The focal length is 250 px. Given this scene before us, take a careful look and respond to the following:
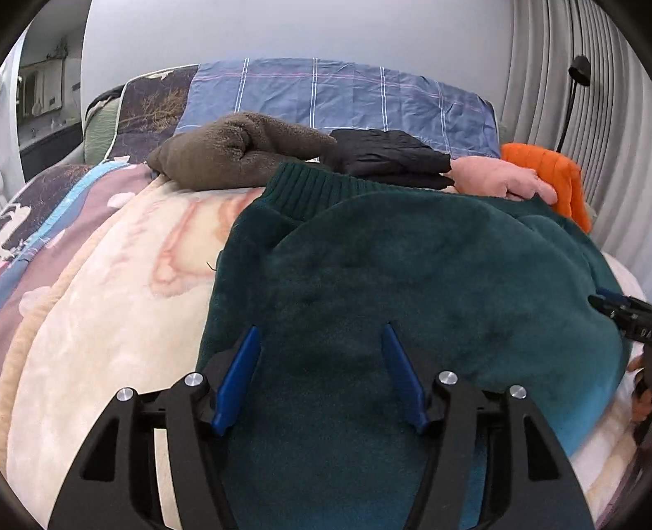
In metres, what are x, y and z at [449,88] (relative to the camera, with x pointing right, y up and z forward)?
(0.649, 0.922, 0.968)

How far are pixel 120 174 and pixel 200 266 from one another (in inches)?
20.94

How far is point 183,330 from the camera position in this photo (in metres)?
0.155

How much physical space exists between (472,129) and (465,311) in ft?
4.316

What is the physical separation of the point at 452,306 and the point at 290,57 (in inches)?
48.85

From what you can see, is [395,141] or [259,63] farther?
[259,63]

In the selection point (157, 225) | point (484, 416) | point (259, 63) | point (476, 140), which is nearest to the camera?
point (484, 416)

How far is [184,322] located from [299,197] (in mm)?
123

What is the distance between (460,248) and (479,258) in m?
0.014

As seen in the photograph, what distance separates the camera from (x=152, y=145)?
82.5cm

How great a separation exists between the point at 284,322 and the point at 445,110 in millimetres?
1316

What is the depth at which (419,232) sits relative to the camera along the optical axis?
0.146 meters

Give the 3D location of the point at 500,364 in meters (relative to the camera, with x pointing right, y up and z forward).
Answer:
(0.084, -0.047, 0.094)

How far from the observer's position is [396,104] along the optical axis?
3.105ft

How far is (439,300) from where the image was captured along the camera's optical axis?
12.4 cm

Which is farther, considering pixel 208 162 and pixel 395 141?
pixel 395 141

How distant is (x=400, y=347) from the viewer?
0.091m

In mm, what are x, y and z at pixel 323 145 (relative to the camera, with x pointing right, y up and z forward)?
(-4, 228, 445)

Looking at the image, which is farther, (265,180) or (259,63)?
(259,63)

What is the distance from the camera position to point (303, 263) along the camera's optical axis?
14.0 cm

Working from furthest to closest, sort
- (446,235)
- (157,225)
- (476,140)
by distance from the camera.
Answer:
(476,140), (157,225), (446,235)

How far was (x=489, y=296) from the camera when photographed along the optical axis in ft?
0.391

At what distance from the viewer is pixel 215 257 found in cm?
22.2
